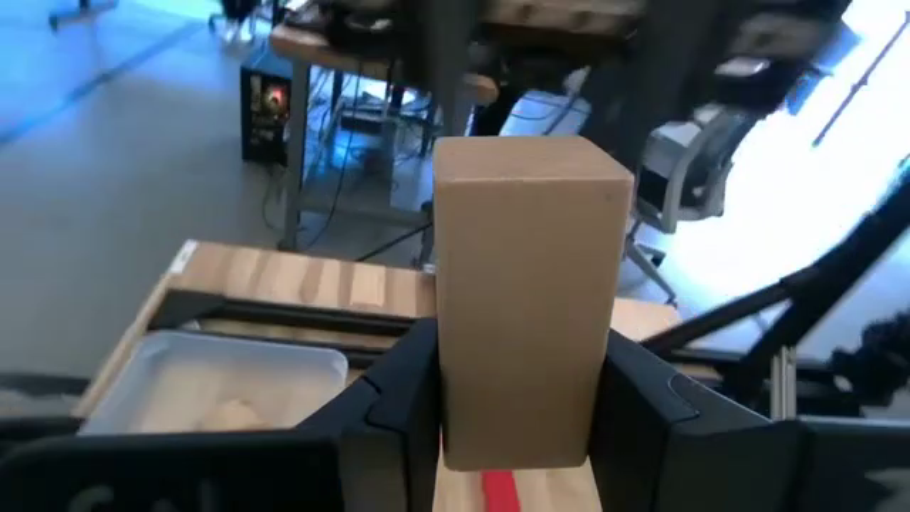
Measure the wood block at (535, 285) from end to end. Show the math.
Real size ~ 6.5 cm
Edges: (532, 138), (539, 466)
Size in pixels = sqrt((539 - 532)**2 + (466 - 138)**2) = 328 px
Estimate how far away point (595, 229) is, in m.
0.071
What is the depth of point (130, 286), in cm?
163.7
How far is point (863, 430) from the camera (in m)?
0.035
